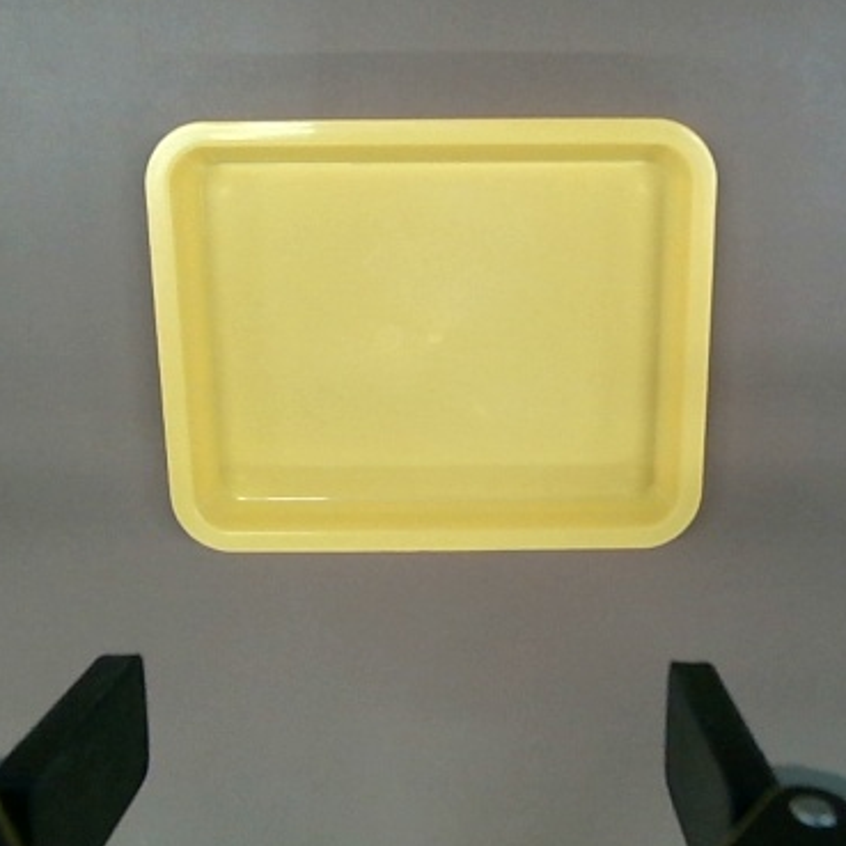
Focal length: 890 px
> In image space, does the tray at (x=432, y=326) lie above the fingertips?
Yes.
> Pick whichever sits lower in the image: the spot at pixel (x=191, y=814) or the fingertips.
The spot at pixel (x=191, y=814).
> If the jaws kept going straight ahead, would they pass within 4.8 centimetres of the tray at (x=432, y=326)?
Yes
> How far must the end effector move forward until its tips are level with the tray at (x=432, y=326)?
Roughly 0.404 metres.
